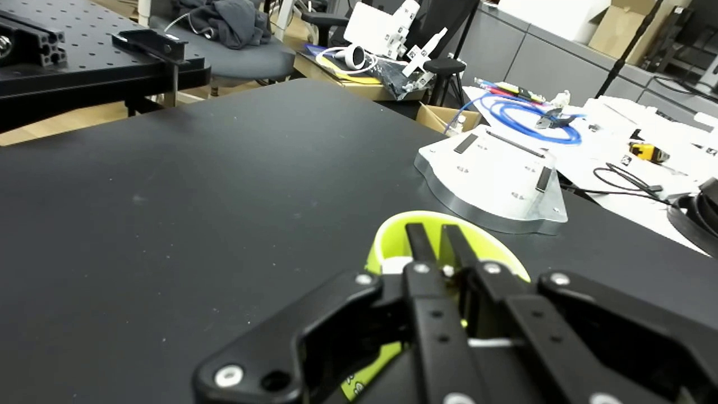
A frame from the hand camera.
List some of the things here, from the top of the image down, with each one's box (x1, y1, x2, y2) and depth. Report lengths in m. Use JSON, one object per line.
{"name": "black perforated metal table", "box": [0, 0, 210, 132], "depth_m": 0.429}
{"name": "cardboard box", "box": [588, 0, 691, 65], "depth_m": 2.001}
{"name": "gray office chair", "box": [149, 0, 295, 97], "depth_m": 1.626}
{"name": "white robot part", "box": [344, 0, 420, 59], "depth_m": 1.626}
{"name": "white robot part", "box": [402, 27, 448, 77], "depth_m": 1.556}
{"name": "cardboard box", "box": [294, 53, 425, 101], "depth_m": 1.536}
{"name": "blue cable", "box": [444, 93, 582, 145], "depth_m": 0.924}
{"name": "cardboard box", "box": [416, 104, 481, 133], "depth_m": 1.547}

